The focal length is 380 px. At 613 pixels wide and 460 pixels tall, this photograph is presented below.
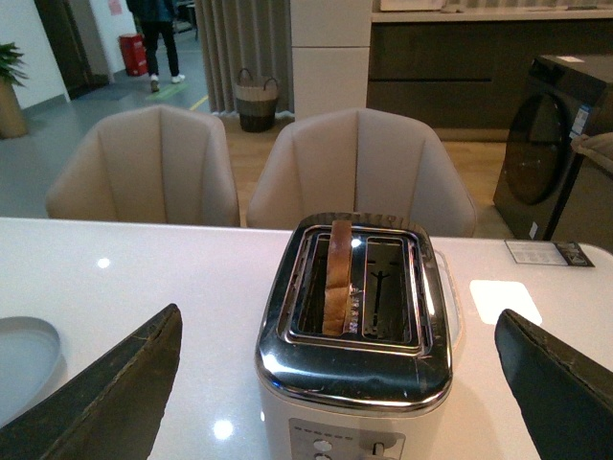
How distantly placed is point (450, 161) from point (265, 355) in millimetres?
706

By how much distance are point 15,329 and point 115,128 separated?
572 millimetres

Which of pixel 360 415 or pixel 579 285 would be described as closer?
pixel 360 415

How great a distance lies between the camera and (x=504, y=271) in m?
0.660

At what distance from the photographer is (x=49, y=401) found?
66 mm

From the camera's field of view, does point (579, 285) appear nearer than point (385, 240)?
No

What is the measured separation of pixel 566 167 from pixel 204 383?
1740 mm

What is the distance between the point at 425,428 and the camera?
0.889 ft

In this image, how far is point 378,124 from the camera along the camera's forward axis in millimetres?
875

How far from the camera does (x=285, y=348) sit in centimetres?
28.6

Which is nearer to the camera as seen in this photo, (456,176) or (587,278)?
(587,278)

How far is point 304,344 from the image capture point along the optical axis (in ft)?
0.953

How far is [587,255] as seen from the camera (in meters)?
0.691

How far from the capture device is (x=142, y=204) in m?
0.996

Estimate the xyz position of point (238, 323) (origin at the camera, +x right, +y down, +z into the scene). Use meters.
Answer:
(-0.102, 0.132, 0.565)

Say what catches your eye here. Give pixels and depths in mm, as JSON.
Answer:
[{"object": "bread slice", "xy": [337, 278], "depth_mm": 310}, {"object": "silver toaster", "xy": [359, 335], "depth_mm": 297}]

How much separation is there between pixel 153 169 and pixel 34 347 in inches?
22.02

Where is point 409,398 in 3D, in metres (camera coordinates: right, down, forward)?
(0.069, 0.110, 0.255)
